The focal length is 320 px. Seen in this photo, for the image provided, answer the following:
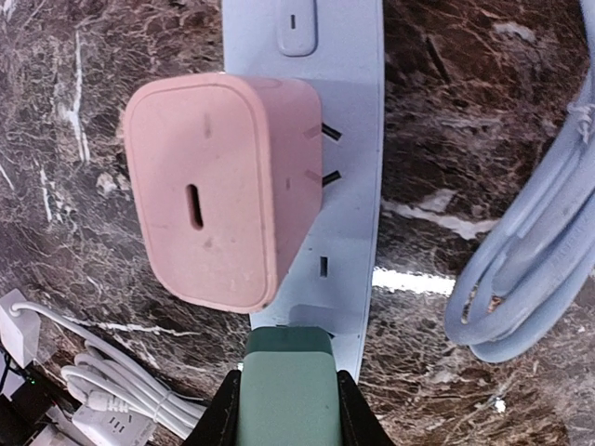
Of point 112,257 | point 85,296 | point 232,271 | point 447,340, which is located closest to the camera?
point 232,271

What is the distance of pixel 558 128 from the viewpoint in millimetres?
81

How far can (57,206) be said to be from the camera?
0.560 feet

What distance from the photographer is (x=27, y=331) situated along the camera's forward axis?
242 mm

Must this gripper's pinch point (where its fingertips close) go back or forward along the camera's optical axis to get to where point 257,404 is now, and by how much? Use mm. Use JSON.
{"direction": "back", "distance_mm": 24}

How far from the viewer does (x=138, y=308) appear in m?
0.183

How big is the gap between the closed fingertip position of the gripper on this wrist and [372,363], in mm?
70

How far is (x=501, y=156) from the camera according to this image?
0.304 ft

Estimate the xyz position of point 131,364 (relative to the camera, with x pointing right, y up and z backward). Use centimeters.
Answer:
(-12.1, -10.8, -20.8)

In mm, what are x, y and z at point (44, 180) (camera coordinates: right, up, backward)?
(-161, 28, -166)

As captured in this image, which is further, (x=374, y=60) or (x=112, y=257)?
(x=112, y=257)

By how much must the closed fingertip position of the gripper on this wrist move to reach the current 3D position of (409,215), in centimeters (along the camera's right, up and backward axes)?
(4.4, 5.5, -1.8)

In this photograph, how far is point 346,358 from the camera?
0.107 m

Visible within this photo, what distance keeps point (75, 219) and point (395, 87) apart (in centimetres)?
18.9

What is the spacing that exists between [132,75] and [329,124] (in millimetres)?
98

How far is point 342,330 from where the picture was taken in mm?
102

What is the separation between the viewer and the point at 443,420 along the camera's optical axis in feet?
0.499

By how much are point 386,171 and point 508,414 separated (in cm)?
17.1

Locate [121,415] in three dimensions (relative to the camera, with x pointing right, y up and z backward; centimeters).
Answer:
(-15.3, -17.5, -22.6)

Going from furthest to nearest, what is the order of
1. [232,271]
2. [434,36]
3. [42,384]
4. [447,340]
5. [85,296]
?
[42,384]
[85,296]
[447,340]
[434,36]
[232,271]

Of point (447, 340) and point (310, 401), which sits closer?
point (310, 401)

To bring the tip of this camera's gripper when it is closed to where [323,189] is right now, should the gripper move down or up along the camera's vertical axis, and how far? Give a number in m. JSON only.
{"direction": "up", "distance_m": 0.061}

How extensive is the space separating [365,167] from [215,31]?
7.8 centimetres

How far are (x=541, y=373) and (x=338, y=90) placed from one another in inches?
6.90

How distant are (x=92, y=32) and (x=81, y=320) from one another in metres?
0.218

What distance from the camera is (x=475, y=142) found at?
94 mm
